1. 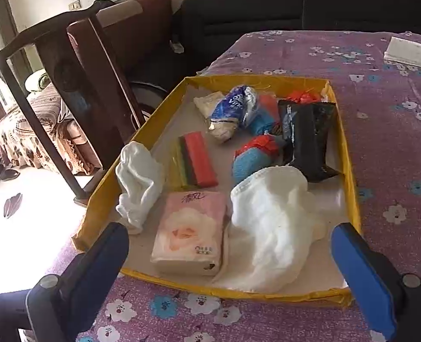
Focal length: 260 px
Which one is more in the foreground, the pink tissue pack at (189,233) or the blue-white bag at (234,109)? The pink tissue pack is closer.
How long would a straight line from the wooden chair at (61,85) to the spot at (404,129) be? Roughly 0.820 m.
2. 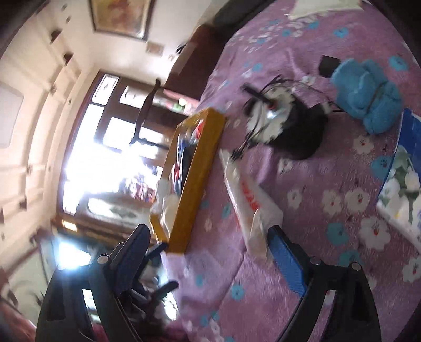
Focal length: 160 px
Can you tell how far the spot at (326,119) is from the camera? It's about 0.105 m away.
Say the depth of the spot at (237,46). Looks like 0.371 m.
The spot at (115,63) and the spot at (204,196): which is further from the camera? The spot at (115,63), I'd say.
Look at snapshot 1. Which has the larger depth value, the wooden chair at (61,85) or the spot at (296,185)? The wooden chair at (61,85) is more distant.
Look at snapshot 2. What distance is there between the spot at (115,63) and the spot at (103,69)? roughly 0.456 m
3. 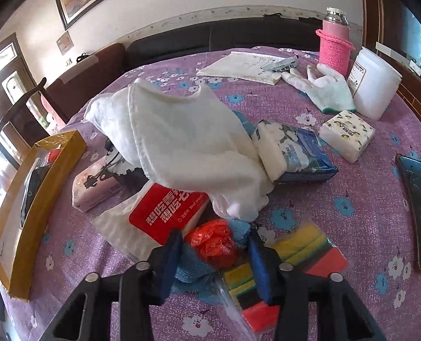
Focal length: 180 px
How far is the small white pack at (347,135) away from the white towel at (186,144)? Around 0.171 m.
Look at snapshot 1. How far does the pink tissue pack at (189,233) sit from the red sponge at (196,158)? About 0.101 m.
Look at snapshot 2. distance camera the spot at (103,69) The camera is 2.279 m from the spot at (103,69).
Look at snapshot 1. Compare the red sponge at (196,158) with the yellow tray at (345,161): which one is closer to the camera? The yellow tray, by the look of it.
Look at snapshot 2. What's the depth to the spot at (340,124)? I'd say 0.094 m.
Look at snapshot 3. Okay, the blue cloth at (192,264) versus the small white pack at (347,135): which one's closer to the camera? Pretty sure it's the blue cloth.
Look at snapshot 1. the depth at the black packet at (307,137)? That's 0.252 m.
